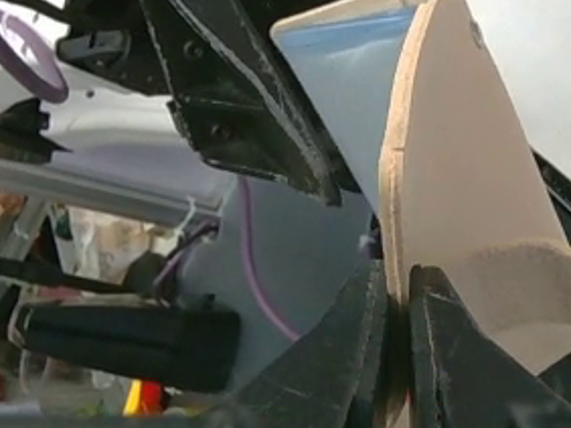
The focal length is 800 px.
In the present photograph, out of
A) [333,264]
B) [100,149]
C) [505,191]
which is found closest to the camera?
[505,191]

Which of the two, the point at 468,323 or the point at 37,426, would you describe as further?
the point at 468,323

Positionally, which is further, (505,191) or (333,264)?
(333,264)

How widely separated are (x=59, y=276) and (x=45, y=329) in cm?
20.9

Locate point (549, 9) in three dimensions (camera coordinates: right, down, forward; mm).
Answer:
(205, -160, 594)

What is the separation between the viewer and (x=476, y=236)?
0.17 m

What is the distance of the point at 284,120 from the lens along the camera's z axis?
22.3 centimetres

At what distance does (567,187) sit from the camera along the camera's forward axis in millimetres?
548

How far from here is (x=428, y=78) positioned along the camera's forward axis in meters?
0.16

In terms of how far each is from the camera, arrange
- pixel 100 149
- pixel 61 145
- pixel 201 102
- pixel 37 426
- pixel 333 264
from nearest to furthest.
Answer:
pixel 37 426 → pixel 201 102 → pixel 61 145 → pixel 333 264 → pixel 100 149

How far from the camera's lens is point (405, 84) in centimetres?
15.3

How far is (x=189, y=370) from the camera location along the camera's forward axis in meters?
0.83

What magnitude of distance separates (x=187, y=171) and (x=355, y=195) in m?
0.24

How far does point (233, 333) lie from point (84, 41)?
1.618 feet

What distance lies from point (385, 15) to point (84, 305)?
66.5cm

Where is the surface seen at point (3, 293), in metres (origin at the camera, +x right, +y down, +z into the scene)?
(-0.295, 0.082, 0.908)

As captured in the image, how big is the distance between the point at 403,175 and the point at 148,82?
11.24 inches

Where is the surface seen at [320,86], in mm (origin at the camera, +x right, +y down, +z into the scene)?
(9, -31, 191)

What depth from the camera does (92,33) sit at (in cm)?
39.5

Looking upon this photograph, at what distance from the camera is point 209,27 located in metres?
0.23

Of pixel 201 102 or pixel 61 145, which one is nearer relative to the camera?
pixel 201 102

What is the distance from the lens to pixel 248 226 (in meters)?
0.86

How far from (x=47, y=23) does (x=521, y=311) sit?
0.35 metres
